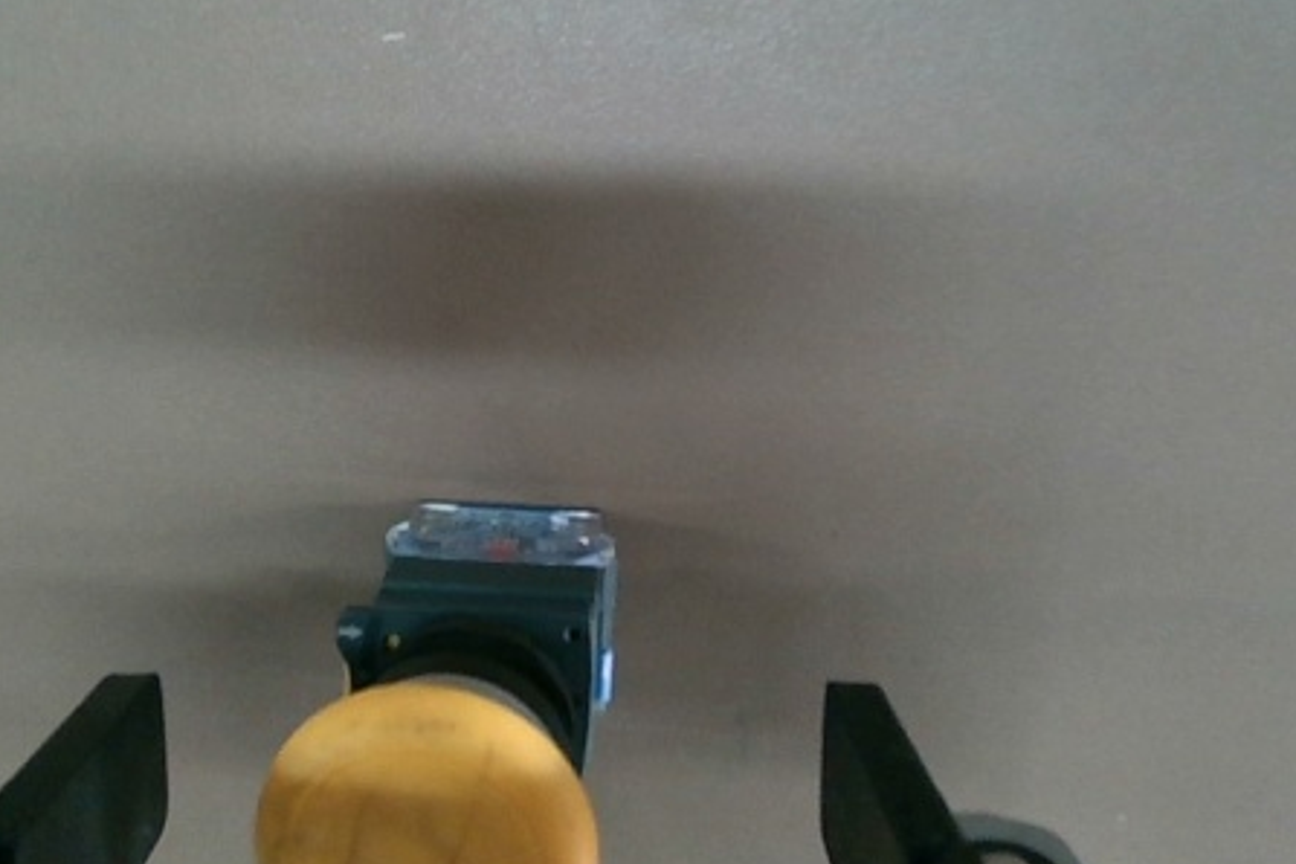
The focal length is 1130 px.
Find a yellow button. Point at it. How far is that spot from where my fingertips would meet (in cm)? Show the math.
Where the fingertips would meet: pixel (504, 711), depth ≈ 16.4 cm
Yellow button: pixel (427, 827), depth ≈ 12.0 cm
Forward = object depth − fingertip depth = 12.0 − 16.4 = -4.4 cm
Right of the fingertips ≈ -0.5 cm
Down from the fingertips ≈ -0.3 cm
Total distance = √(forward² + right² + down²) = √((-4.4)² + (-0.5)² + (-0.3)²) = 4.4 cm
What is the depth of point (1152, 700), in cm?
20.2
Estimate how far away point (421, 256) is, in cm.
19.0
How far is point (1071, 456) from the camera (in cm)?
19.5
